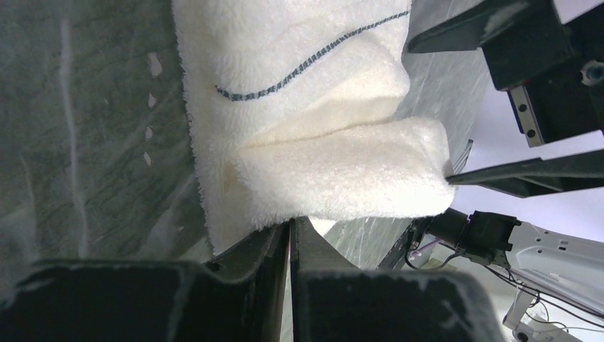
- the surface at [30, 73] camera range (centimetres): 7.1
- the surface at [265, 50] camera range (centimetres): 10.6
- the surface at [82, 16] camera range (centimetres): 7.5
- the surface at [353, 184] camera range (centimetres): 13.4
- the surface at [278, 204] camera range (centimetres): 11.5
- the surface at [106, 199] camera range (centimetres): 9.6
